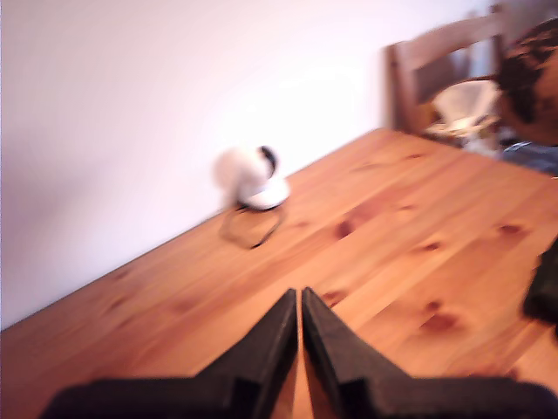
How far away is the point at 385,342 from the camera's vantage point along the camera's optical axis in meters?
0.459

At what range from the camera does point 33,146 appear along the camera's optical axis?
1.748 ft

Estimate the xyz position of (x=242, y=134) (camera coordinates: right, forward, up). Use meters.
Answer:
(-0.083, 0.715, 0.150)

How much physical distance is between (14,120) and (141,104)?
163mm

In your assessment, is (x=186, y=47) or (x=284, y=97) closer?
(x=186, y=47)

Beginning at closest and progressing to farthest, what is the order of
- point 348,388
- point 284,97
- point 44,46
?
point 348,388
point 44,46
point 284,97

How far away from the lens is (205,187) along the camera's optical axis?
71.3 centimetres

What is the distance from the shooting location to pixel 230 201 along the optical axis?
29.85 inches

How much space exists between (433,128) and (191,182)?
1.861 ft

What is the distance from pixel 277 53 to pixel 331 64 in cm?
12.9

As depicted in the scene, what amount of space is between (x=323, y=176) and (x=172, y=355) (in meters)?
0.445

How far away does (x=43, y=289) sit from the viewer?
2.034 feet

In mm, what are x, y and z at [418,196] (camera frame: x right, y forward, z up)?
(223, 678, 35)

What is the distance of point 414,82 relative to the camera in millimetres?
896

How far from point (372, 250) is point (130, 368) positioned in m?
0.366

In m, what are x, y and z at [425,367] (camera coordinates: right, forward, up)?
(0.146, 0.425, -0.160)

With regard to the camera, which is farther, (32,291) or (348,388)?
(32,291)

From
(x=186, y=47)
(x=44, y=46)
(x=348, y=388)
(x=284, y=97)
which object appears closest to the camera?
(x=348, y=388)

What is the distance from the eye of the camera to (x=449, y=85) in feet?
3.152

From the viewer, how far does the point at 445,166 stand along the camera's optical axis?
0.738 meters

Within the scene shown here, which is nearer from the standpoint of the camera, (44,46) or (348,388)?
(348,388)

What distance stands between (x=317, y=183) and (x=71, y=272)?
0.458 meters

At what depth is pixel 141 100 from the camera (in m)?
0.590
